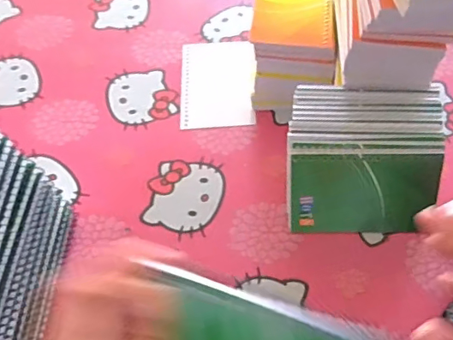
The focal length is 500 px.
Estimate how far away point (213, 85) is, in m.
0.56
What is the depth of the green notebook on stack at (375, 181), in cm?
44.8
